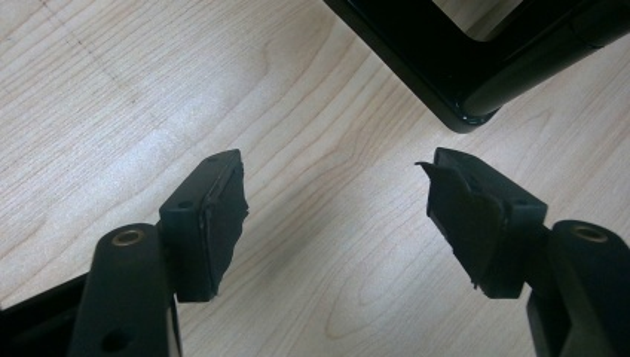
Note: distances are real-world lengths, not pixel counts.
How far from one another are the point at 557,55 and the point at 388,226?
9.8cm

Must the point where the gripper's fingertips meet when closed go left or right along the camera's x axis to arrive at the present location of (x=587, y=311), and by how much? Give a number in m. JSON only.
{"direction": "right", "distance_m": 0.037}

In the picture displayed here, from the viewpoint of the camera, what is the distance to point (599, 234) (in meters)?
0.065

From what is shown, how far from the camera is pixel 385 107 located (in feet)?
0.571

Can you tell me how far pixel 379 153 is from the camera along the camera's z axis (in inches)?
6.68

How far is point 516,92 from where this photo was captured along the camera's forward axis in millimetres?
137

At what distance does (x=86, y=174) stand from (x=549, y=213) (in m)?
0.239

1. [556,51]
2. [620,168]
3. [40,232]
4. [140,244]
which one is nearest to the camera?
[140,244]

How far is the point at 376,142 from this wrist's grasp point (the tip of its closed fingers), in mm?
70

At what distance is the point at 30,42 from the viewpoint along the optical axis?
159 millimetres

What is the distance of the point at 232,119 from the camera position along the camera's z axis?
6.47 inches

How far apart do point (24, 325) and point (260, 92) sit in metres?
0.132

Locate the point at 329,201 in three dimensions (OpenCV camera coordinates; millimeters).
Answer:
(7, 11, 163)

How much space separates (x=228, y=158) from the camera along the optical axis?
0.102 meters

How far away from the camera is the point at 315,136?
0.168 meters

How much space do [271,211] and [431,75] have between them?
0.109 metres

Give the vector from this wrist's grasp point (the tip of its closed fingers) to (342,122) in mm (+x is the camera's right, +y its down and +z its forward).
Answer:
(10, -25, 63)

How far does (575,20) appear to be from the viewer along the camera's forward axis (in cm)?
10.1

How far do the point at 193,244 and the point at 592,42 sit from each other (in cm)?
13.1

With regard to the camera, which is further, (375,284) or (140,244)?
(375,284)

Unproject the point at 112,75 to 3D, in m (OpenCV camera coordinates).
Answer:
(-0.102, -0.052, 0.161)

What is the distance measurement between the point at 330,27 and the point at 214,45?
64 mm

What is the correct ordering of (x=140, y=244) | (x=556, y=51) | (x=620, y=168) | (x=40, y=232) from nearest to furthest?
(x=140, y=244)
(x=556, y=51)
(x=40, y=232)
(x=620, y=168)

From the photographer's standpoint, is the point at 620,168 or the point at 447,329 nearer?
the point at 447,329

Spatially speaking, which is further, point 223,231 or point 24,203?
point 24,203

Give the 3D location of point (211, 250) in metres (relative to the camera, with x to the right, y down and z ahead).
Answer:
(-0.026, 0.018, 0.079)

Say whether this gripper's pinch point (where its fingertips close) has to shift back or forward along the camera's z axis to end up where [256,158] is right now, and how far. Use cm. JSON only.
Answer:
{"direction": "forward", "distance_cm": 5.5}
